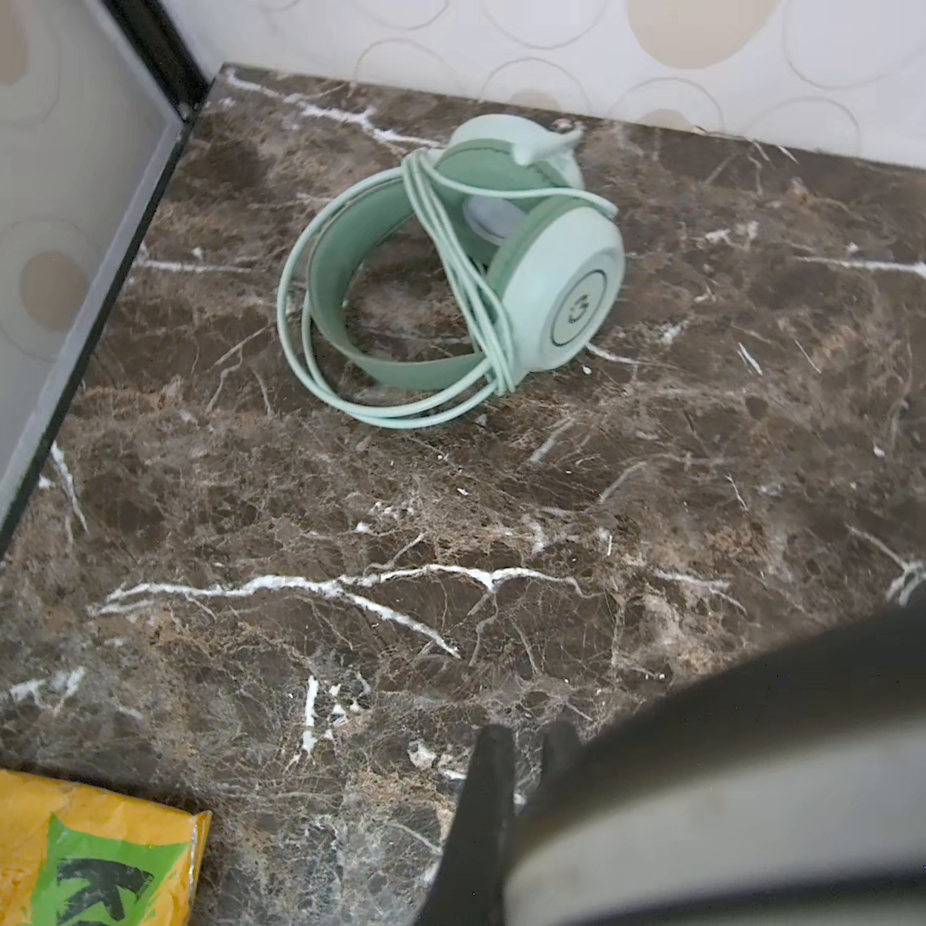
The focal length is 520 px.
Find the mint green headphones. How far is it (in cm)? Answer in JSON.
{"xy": [527, 239], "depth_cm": 28.9}
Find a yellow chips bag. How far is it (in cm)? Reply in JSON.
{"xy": [8, 846], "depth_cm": 28.1}
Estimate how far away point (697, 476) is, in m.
0.353
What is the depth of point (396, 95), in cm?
44.6
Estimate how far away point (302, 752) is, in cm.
30.7
